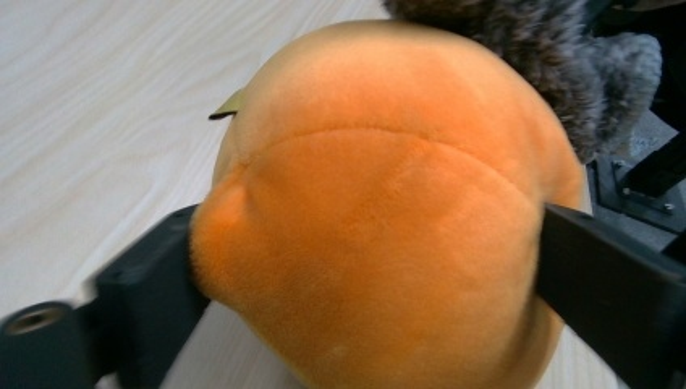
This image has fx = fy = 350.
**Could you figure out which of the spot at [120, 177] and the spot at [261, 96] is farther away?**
The spot at [120, 177].

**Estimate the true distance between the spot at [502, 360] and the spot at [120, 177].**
Around 18.0 cm.

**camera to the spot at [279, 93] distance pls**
Around 7.7 cm.

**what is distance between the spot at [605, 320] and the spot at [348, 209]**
Around 5.4 cm.

